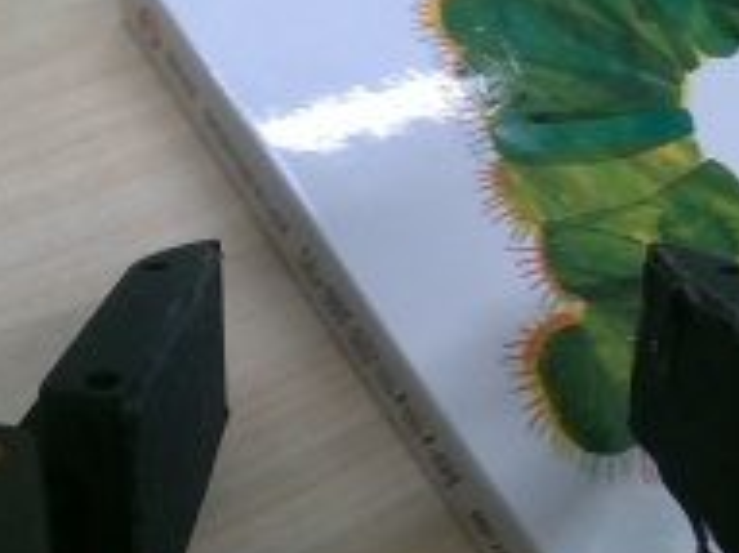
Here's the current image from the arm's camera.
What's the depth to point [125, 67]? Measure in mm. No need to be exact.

137 mm

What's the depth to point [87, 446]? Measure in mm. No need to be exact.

66 mm

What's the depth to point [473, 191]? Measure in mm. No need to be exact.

126 mm

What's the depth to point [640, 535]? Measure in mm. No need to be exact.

111 mm

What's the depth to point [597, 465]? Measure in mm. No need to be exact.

113 mm

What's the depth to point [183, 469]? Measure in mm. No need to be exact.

79 mm

